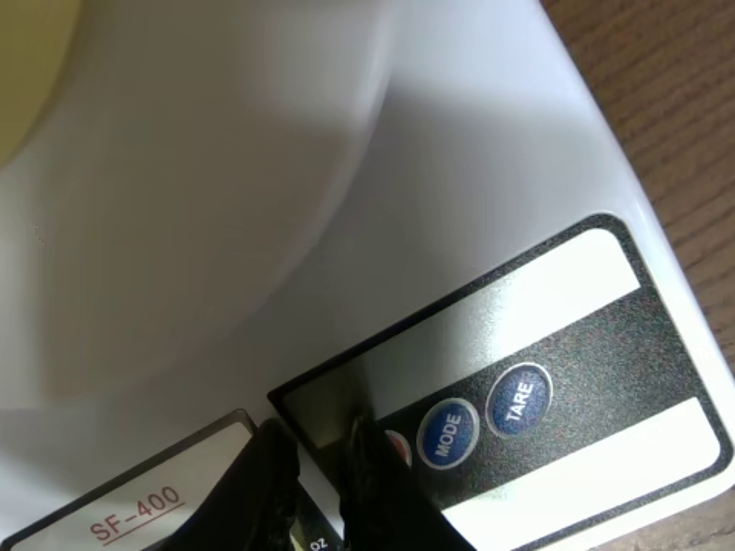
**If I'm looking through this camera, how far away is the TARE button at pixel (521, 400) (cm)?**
9 centimeters.

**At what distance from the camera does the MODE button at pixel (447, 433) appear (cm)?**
It's 9 centimeters away.

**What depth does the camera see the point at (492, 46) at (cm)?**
Somewhere near 8 centimeters.

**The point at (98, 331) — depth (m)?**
Roughly 0.08 meters from the viewpoint.

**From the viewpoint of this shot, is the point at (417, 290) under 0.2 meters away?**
yes

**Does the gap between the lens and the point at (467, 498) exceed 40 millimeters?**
yes

